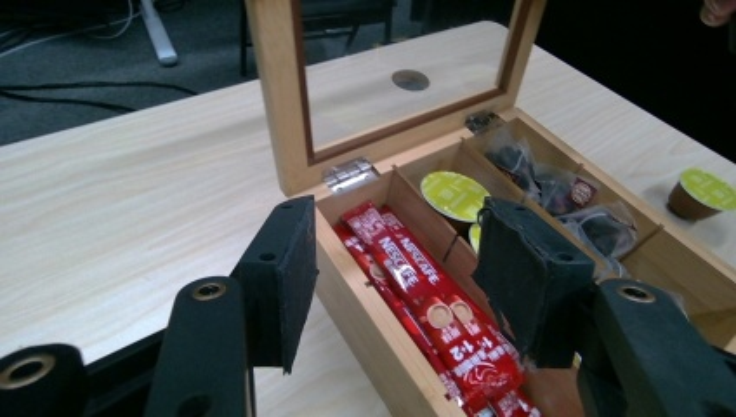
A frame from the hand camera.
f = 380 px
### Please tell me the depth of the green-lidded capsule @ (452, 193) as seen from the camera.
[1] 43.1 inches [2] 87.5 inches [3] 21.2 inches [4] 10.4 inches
4

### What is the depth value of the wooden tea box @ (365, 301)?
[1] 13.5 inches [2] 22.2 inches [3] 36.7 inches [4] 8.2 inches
4

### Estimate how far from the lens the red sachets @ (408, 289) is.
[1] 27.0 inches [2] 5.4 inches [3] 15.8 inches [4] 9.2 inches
4

